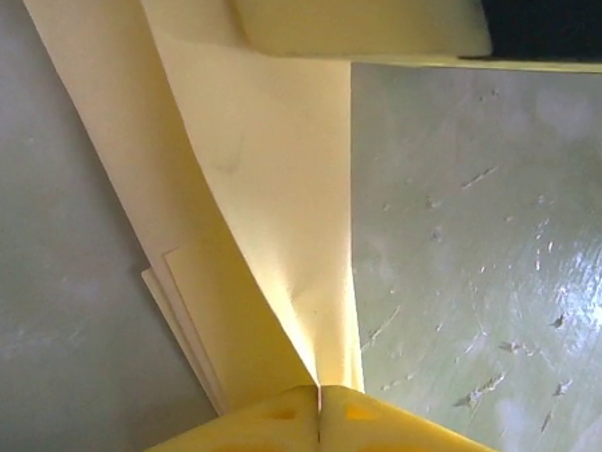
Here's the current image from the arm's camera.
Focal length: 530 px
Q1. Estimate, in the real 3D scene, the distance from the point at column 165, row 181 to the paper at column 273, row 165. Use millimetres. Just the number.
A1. 19

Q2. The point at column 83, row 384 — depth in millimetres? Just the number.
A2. 78

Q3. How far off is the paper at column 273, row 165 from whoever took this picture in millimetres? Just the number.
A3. 92

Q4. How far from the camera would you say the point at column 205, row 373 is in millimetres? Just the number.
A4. 88

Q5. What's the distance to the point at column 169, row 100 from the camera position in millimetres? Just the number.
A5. 83

